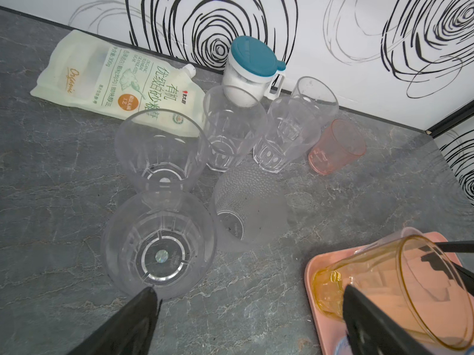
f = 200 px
> Determine the left-right offset of the teal lid from the fingertips.
My estimate is 0.009 m to the right.
> Tell me the horizontal and vertical moves to align the end effector with the cream spouted pouch.
0.207 m to the left and 0.083 m up to line up with the cream spouted pouch.
> Would the hand remain short of the teal lid following a 0.2 m forward move along its axis?
Yes
> How far is it, along the gripper's heading, from the fingertips to the cream spouted pouch?
Approximately 0.261 m.
